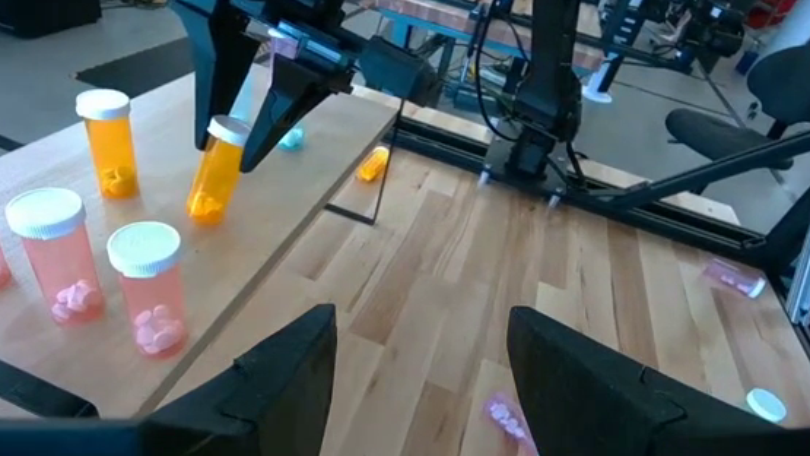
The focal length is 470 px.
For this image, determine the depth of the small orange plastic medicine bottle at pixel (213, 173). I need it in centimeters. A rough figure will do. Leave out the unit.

28

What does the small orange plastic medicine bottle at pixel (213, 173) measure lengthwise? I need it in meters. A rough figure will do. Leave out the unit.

0.07

